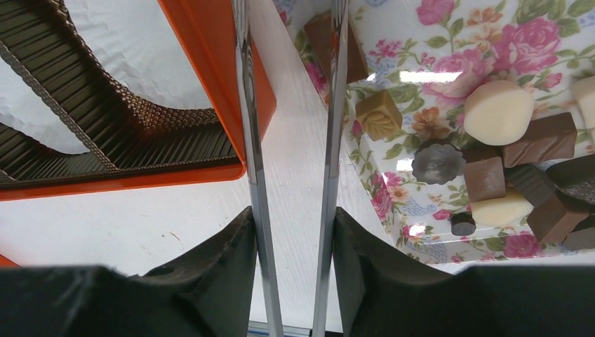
Along the tool's pointing axis, how far past the tip is the chocolate located at (548, 140)? Round it.
=> approx. 3 centimeters
How far to the left or right of where the gripper is pointing is the tan cube located at (379, 116)? Round it.
=> right 5 centimeters
Is the floral tray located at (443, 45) left or right of the gripper, and by how much? Round it.
=> right 7 centimeters
The chocolate located at (548, 140) left of the gripper? Answer yes or no.
=> no
Estimate how much forward motion is left before the fingertips draw even with the tan cube located at (379, 116). Round it.
=> approx. 5 centimeters
How far to go forward till I'm level with the floral tray? Round it.
=> approx. 6 centimeters
